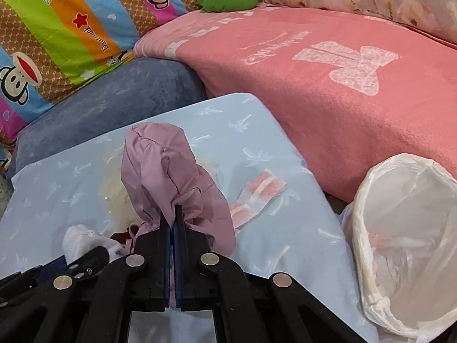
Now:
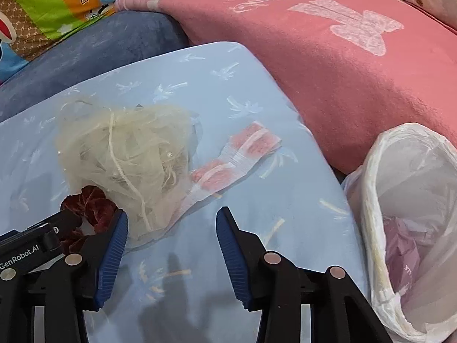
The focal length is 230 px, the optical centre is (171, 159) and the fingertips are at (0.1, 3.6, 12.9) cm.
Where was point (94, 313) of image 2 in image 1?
[147, 315]
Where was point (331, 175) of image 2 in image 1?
[329, 208]
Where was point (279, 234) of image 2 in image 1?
[285, 257]
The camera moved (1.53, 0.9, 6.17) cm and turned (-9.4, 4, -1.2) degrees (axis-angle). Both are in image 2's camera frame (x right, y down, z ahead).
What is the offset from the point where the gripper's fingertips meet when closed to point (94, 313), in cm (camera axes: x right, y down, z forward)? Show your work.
Same point in image 1: (147, 315)
Lens distortion: too large to triangulate
Estimated depth: about 16.9 cm
Right of the camera: about -7.2 cm
Down from the camera: about 14.2 cm
From the fingertips = (right, down, depth) - fingertips = (-7.2, 14.2, 16.9) - (0.1, 3.6, 12.9) = (-7.3, 10.6, 4.0) cm
Between the fingers? no
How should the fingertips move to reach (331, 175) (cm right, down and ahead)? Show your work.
Same point in image 1: (329, 208)
Lens distortion: too large to triangulate
Estimated depth: about 18.9 cm
Right of the camera: about 16.0 cm
Down from the camera: about 1.6 cm
From the fingertips = (right, down, depth) - fingertips = (16.0, 1.6, 18.9) - (0.1, 3.6, 12.9) = (15.9, -2.0, 6.0) cm
Between the fingers? no
